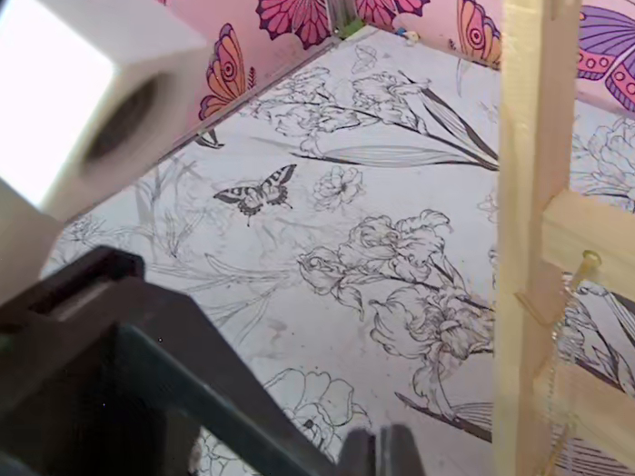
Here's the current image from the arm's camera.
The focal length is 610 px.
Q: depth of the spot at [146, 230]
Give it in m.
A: 0.656 m, roughly.
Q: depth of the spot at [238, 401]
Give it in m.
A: 0.143 m, roughly.
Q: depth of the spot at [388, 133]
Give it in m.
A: 0.676 m, roughly.
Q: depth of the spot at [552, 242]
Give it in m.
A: 0.205 m, roughly.
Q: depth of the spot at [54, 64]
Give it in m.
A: 0.088 m, roughly.
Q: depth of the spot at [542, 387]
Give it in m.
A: 0.256 m, roughly.
